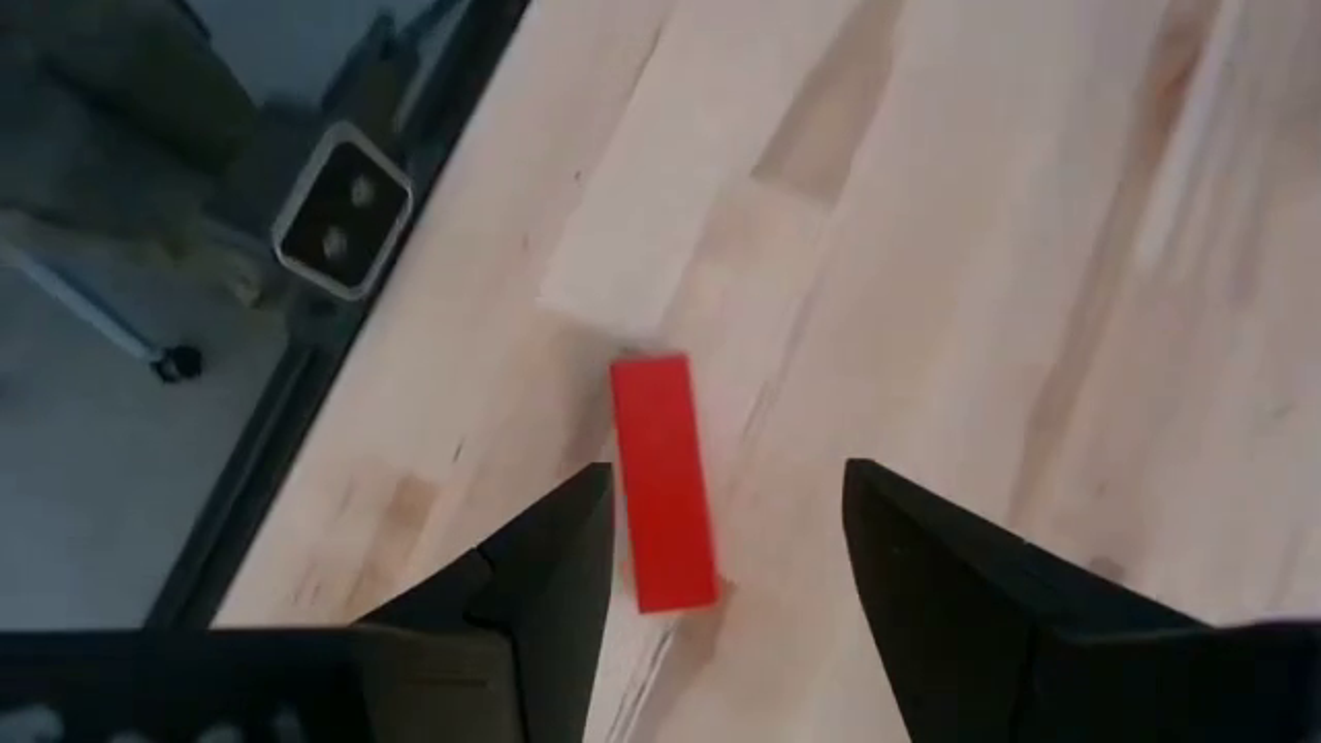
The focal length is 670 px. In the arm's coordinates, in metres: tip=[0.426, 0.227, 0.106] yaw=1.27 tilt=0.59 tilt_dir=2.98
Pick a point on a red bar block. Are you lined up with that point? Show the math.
Red bar block: pixel (665, 481)
Going straight down, the gripper lands at: (737, 506)
Gap right in the image ~ -0.021 m
Gap up in the image ~ 0.007 m
Image right, in the arm's axes = (cos(yaw), sin(yaw)) = (cos(1.27), sin(1.27)) = (0.296, 0.955)
Image up, in the arm's axes = (-sin(yaw), cos(yaw)) = (-0.955, 0.296)
Move = gap right * image right + gap up * image up = -0.021 * (0.296, 0.955) + 0.007 * (-0.955, 0.296) = (-0.013, -0.018) m
New position = tip + move = (0.426, 0.227) + (-0.013, -0.018) = (0.413, 0.209) m
Distance to move = sqrt((-0.013)**2 + (-0.018)**2) = 0.022 m
Lined up (within 0.02 m)? 0.022 >= 0.02, so no
